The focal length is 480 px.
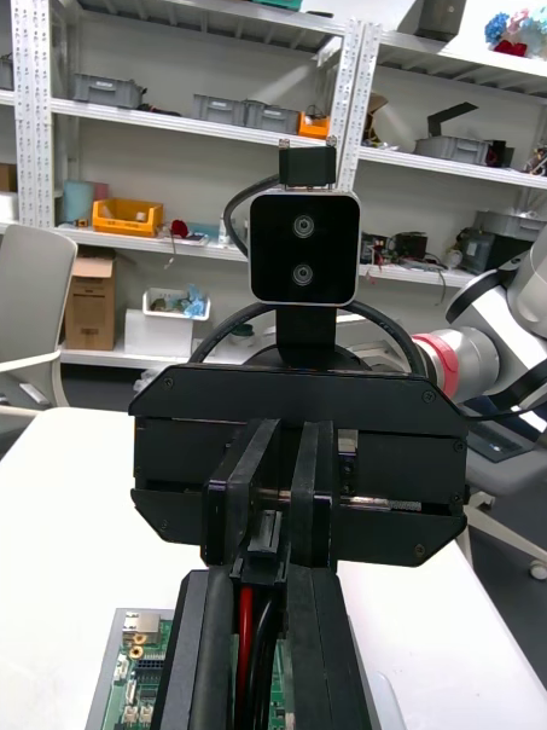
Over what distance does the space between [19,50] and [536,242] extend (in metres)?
2.384

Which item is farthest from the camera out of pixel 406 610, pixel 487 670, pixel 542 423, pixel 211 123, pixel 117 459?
pixel 211 123

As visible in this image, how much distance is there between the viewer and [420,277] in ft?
8.594

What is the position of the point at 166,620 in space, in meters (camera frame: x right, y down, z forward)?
(-0.084, 0.199, 0.364)

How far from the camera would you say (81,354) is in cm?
254.0

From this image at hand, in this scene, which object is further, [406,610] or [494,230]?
[494,230]

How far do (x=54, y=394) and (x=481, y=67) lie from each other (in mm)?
2408

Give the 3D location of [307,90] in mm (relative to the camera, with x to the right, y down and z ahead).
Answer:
(178, -1454, 2498)

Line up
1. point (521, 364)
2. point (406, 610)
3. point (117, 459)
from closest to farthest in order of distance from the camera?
point (521, 364)
point (406, 610)
point (117, 459)

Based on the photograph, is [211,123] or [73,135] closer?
[211,123]

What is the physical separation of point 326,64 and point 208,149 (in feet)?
2.402

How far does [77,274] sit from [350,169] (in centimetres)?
142.9

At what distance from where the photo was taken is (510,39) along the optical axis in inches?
88.77

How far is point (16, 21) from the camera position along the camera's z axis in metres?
1.950

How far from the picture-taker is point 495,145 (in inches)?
101.51

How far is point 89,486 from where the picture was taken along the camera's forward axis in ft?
2.397

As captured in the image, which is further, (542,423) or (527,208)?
(527,208)

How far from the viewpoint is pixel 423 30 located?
6.661 feet

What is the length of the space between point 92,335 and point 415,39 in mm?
2105

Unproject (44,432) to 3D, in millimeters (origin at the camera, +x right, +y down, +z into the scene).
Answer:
(-416, 122, 854)

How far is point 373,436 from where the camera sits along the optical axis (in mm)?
160

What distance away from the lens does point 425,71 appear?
2475 mm

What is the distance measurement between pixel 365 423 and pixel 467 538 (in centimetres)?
171.3
